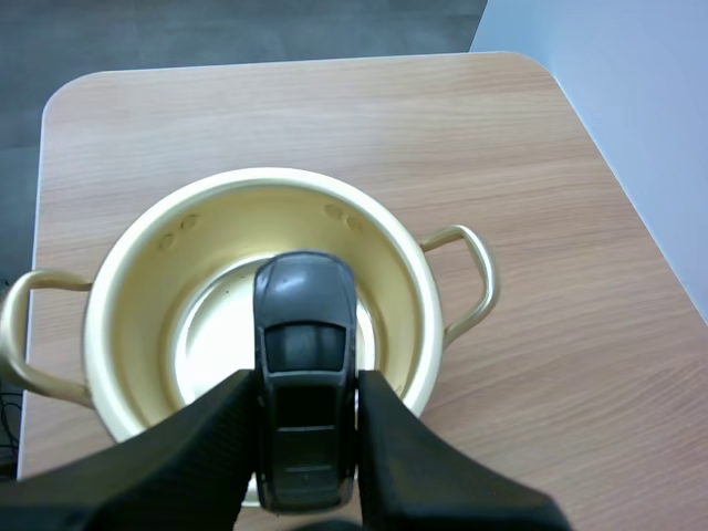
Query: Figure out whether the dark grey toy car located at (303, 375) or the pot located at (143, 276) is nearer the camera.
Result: the dark grey toy car
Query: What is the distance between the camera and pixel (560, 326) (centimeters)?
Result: 29.8cm
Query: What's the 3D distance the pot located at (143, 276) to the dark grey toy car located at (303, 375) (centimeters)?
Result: 15.2cm
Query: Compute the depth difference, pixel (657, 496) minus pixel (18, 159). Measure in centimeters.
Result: -86.6cm
